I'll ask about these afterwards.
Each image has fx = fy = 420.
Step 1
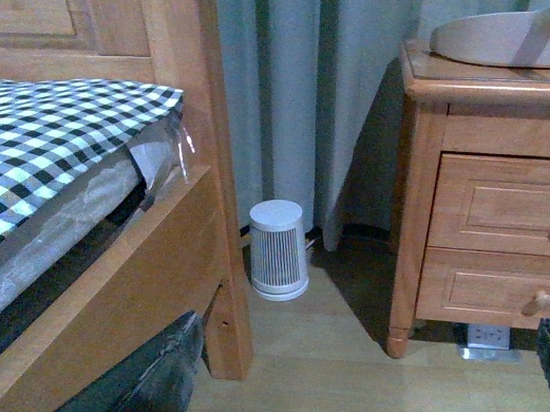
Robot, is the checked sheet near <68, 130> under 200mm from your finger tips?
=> No.
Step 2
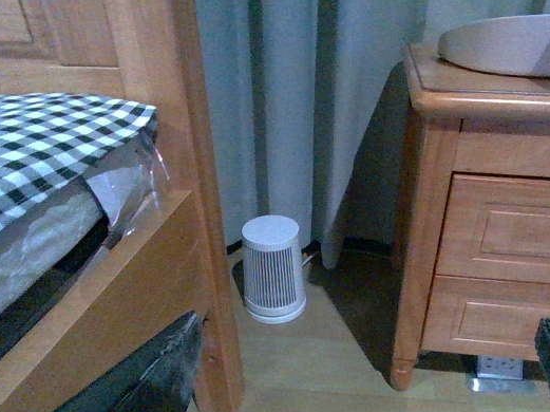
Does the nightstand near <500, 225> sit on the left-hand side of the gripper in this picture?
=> No.
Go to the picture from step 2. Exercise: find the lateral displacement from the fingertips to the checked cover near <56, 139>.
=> 202mm to the left.
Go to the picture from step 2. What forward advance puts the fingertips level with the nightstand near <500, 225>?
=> 356mm.
